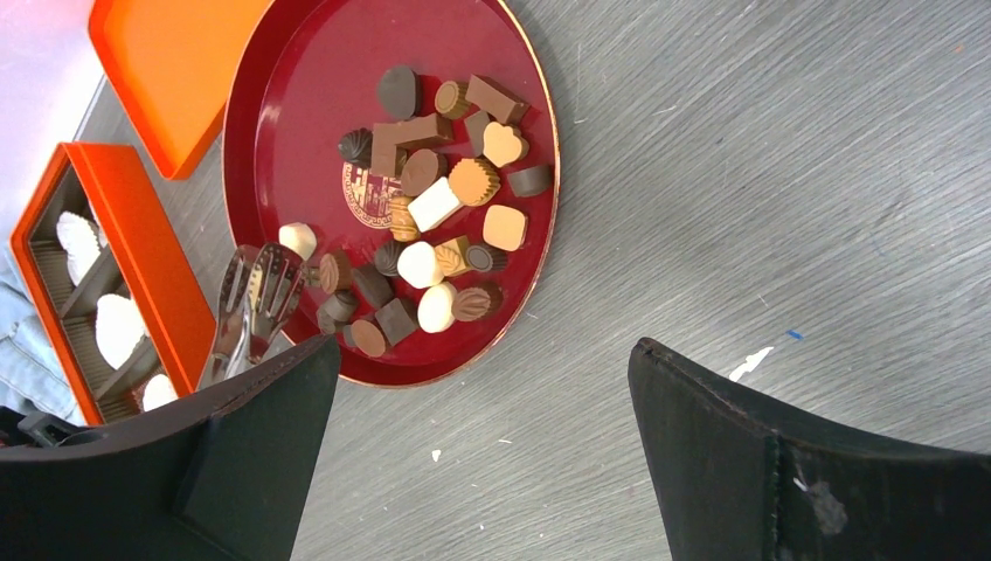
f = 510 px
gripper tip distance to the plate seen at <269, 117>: 36 centimetres
